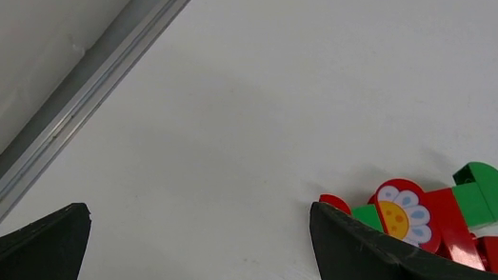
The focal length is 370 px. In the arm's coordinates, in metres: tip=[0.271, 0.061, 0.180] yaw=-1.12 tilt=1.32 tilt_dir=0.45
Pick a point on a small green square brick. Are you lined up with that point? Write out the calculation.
Small green square brick: at (476, 211)
Going straight down, the gripper lands at: (208, 276)
Offset right in the image: about 0.199 m
Offset up in the image: about 0.036 m
Image right, in the arm's axes = (cos(yaw), sin(yaw)) = (cos(-1.12), sin(-1.12)) = (0.436, -0.900)
Image up, in the arm's axes = (-sin(yaw), cos(yaw)) = (0.900, 0.436)
Move = offset right * image right + offset up * image up = 0.199 * (0.436, -0.900) + 0.036 * (0.900, 0.436) = (0.119, -0.163) m
Goal = tip + move = (0.271, 0.061) + (0.119, -0.163) = (0.390, -0.102) m
Length of the move = sqrt(0.119^2 + (-0.163)^2) = 0.202 m
Lined up (within 0.02 m)? 0.202 >= 0.02, so no
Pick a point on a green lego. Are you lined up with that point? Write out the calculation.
Green lego: at (495, 189)
Going straight down, the gripper lands at: (208, 276)
Offset right in the image: about 0.215 m
Offset up in the image: about 0.052 m
Image right, in the arm's axes = (cos(yaw), sin(yaw)) = (cos(-1.12), sin(-1.12)) = (0.436, -0.900)
Image up, in the arm's axes = (-sin(yaw), cos(yaw)) = (0.900, 0.436)
Move = offset right * image right + offset up * image up = 0.215 * (0.436, -0.900) + 0.052 * (0.900, 0.436) = (0.141, -0.171) m
Goal = tip + move = (0.271, 0.061) + (0.141, -0.171) = (0.412, -0.110) m
Length of the move = sqrt(0.141^2 + (-0.171)^2) = 0.222 m
Lined up (within 0.02 m)? 0.222 >= 0.02, so no
